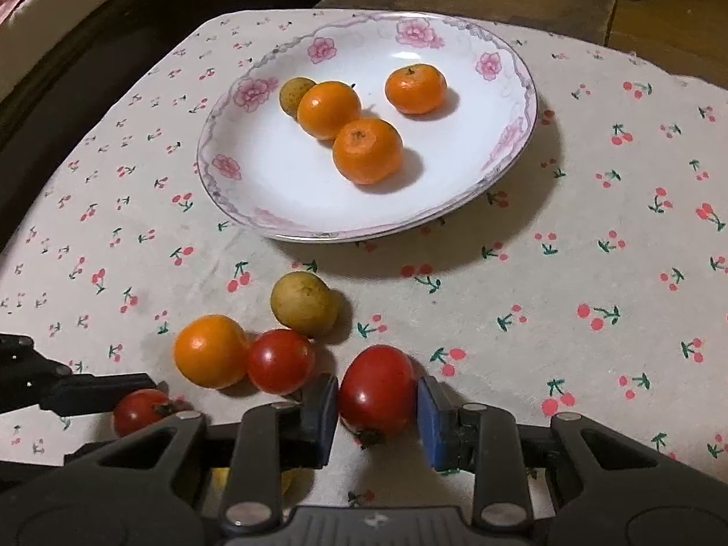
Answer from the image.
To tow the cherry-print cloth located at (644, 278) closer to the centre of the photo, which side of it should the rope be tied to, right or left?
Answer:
left
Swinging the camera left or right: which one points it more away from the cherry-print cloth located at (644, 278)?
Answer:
left
